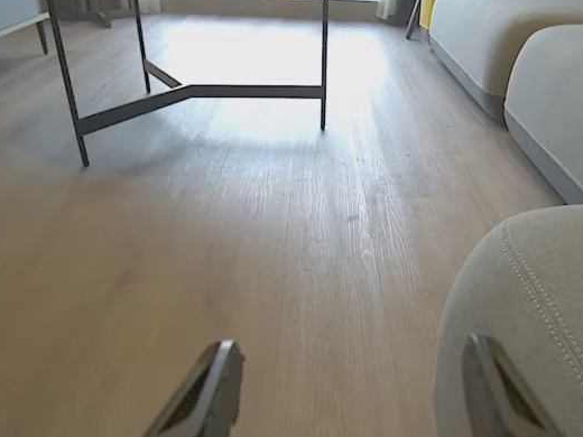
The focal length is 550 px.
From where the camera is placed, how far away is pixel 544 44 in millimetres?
1385

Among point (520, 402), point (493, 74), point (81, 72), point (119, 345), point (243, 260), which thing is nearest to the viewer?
point (520, 402)

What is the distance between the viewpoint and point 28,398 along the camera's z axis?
776mm

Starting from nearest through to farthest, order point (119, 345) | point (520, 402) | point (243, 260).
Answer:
1. point (520, 402)
2. point (119, 345)
3. point (243, 260)

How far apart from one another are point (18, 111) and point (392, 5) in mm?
2303

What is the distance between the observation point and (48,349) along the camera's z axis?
86.6 centimetres

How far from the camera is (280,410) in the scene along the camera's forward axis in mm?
736

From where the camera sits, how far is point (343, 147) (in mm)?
1589

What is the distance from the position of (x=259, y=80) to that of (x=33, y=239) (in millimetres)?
1246

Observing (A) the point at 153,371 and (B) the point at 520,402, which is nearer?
(B) the point at 520,402

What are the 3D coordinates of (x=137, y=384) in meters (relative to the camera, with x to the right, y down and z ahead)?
(-0.217, 0.236, 0.791)

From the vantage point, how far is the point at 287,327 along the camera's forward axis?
891mm

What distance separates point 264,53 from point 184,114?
0.88 m

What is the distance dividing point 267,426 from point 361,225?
1.855 feet

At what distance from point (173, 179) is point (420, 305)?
736 mm

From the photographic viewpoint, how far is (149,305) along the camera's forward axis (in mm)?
958

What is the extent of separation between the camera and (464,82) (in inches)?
79.60

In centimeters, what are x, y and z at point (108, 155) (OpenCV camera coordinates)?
(-48.2, -16.3, 154.5)

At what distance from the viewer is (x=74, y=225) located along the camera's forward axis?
120.4cm

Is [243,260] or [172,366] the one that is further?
[243,260]

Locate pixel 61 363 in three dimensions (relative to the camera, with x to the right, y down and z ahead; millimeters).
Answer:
(-337, 215, 836)

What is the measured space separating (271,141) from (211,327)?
845 mm

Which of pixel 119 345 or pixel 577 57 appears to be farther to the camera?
pixel 577 57
